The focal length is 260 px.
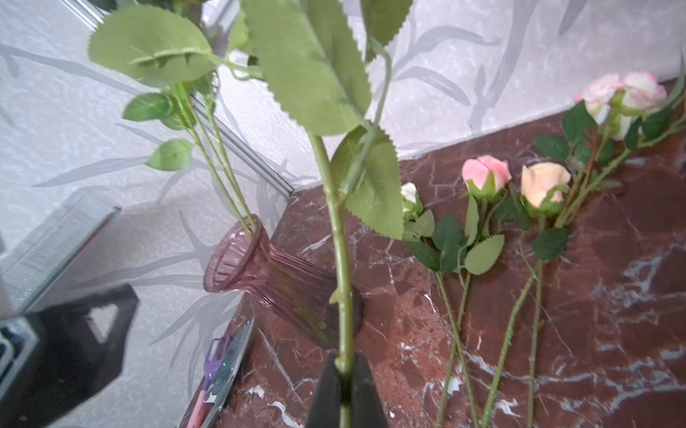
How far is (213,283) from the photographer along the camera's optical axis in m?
0.301

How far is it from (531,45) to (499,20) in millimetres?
57

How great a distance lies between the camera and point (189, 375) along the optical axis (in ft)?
2.126

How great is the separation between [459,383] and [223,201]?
0.701 m

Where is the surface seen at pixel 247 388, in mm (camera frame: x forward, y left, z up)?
(473, 176, -303)

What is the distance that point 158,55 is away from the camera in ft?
0.358

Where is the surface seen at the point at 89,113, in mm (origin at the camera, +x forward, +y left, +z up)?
(561, 551, 205)

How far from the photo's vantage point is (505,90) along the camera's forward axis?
1.368 feet

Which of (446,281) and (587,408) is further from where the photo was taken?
(446,281)

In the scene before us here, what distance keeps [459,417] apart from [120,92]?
859mm

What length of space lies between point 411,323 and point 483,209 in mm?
176

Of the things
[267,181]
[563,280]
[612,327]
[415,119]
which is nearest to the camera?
[612,327]

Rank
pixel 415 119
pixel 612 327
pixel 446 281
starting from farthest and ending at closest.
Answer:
1. pixel 415 119
2. pixel 446 281
3. pixel 612 327

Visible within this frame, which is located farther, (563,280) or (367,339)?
(367,339)

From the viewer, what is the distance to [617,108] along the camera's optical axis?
294 mm

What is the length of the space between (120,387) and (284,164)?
629 mm

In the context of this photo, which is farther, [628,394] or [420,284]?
[420,284]

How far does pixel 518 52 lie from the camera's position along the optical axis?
373 mm

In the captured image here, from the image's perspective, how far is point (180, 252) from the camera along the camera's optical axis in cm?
65.9

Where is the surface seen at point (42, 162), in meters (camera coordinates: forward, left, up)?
(0.505, 0.592, 0.096)

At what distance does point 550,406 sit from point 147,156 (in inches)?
32.59

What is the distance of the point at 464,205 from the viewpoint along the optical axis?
39.8 cm

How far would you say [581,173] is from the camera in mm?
300
